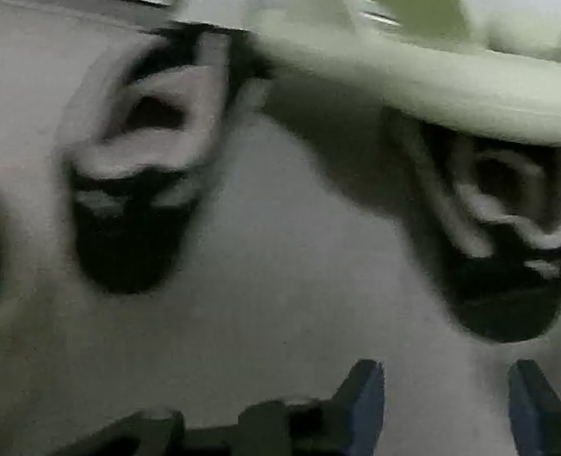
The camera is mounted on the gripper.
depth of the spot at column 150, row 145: 29.7 centimeters.
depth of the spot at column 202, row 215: 36.6 centimeters.
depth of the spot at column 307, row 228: 37.0 centimeters.
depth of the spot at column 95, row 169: 27.1 centimeters.
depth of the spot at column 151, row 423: 9.5 centimeters.
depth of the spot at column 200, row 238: 35.4 centimeters.
